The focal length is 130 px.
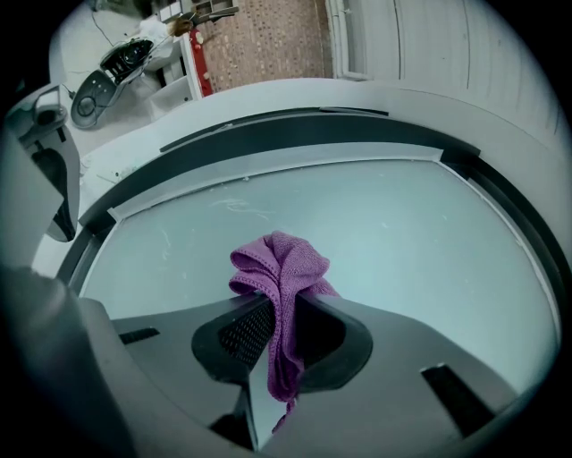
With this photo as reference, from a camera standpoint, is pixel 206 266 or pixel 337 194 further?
pixel 337 194

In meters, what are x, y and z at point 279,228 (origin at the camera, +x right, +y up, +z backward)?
(-0.009, -0.007, -0.191)

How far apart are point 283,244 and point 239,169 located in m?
0.267

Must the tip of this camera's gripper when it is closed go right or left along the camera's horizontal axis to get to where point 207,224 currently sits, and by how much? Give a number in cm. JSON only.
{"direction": "left", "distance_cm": 12.9}

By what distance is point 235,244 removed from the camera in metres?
0.180

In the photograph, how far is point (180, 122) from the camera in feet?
2.654

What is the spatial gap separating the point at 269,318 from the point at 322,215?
15.4 centimetres

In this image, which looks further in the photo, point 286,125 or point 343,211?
point 286,125

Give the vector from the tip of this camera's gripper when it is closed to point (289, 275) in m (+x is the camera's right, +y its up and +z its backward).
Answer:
(0.010, 0.013, 0.005)

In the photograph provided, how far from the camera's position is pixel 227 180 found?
0.317 meters

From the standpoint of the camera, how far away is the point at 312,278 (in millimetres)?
105

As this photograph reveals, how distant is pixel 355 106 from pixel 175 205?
1.540 m

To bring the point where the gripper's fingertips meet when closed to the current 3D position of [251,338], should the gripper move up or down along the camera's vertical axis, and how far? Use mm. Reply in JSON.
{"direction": "down", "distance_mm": 22}

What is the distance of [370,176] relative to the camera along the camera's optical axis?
0.265m

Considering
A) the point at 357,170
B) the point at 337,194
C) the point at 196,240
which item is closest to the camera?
the point at 196,240

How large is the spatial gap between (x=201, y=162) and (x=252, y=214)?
204 millimetres

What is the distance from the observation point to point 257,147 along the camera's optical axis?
0.908 feet

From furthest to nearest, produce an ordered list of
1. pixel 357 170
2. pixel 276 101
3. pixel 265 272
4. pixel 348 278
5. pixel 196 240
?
pixel 276 101
pixel 357 170
pixel 196 240
pixel 348 278
pixel 265 272

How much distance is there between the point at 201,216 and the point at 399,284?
12.52 inches

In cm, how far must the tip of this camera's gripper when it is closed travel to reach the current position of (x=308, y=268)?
3.1

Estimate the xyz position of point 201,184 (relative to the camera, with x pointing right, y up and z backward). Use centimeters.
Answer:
(-21.9, 10.2, -31.2)

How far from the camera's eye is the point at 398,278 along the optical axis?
11.8 centimetres

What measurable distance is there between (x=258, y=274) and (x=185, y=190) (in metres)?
0.348

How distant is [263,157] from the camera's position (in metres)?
0.297

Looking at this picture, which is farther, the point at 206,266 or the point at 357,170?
the point at 357,170

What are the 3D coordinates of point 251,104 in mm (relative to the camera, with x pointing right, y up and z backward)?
(-273, 957, -856)

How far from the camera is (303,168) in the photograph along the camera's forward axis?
0.316m
